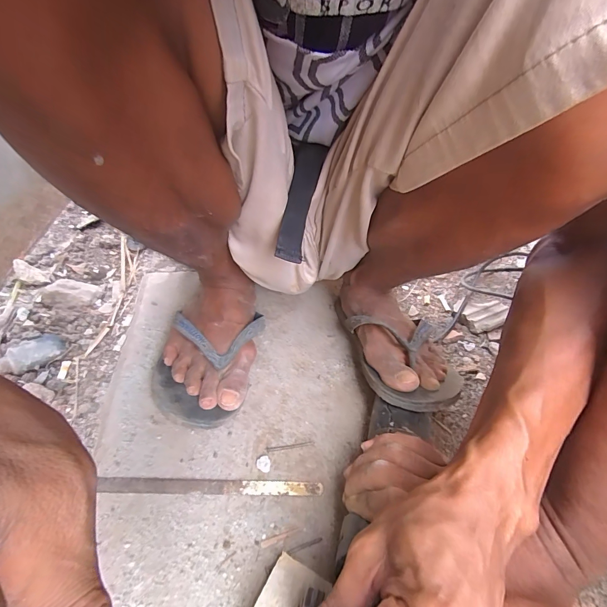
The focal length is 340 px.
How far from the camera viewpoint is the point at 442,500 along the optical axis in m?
0.18

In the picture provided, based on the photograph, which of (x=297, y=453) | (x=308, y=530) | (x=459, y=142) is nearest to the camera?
(x=459, y=142)

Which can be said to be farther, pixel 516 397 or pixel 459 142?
pixel 516 397

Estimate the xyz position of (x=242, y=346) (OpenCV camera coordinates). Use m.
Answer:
(-0.070, 0.049, 0.389)

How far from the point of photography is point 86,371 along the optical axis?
1.353 ft

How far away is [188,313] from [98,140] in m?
0.30

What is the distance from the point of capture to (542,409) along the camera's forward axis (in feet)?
0.69

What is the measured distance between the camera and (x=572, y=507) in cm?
21.3

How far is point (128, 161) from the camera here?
17.2 centimetres

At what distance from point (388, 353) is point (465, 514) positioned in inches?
7.98

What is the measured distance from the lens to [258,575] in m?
0.27

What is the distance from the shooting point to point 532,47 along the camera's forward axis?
11.1 cm

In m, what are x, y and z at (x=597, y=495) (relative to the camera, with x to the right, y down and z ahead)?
(0.176, 0.115, 0.203)

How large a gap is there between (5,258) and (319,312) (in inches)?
18.52

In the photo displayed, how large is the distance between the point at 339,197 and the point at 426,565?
0.807 ft

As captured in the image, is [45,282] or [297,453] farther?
[45,282]

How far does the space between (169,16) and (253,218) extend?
15.6 cm

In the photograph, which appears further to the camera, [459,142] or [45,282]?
[45,282]

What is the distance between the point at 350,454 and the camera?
1.159 ft

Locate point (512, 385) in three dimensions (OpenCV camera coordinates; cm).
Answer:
(13.6, 5.4, 22.2)

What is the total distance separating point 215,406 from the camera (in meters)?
0.36

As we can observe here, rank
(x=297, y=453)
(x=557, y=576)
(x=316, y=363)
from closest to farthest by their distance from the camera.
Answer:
(x=557, y=576), (x=297, y=453), (x=316, y=363)

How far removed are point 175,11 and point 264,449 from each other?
338 millimetres
